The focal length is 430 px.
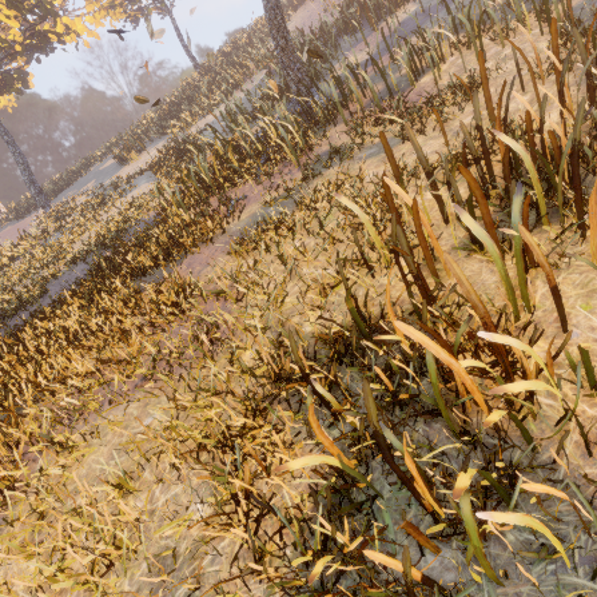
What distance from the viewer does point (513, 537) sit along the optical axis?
2159 millimetres

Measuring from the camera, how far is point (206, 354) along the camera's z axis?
497 centimetres

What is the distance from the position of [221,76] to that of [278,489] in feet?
99.0

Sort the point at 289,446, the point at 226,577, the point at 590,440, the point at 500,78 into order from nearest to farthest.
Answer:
the point at 590,440
the point at 226,577
the point at 289,446
the point at 500,78

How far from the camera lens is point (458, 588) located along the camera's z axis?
6.72 ft

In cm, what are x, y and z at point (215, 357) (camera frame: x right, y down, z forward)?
(-100, 75, 531)

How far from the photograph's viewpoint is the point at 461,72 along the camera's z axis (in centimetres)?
910

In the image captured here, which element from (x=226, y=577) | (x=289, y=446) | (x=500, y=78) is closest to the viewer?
(x=226, y=577)

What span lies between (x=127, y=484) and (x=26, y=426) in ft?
9.39

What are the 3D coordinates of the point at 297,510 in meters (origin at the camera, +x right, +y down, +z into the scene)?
(0.00, 1.60, 3.09)

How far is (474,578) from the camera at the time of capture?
1998 mm

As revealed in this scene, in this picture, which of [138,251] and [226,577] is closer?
[226,577]

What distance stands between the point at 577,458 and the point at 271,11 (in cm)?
1263

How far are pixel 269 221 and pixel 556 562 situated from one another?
21.9ft

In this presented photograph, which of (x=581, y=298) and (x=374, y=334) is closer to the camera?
(x=581, y=298)

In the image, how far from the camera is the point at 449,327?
361cm

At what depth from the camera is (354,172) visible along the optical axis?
26.0ft

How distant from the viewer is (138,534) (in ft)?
12.6

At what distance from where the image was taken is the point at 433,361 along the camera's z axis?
249 centimetres

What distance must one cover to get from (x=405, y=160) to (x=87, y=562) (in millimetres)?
6491

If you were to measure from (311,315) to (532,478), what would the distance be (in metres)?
2.98

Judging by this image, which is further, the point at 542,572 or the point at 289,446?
the point at 289,446

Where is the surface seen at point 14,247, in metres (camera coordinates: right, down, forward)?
(-13.63, -2.31, 22.16)
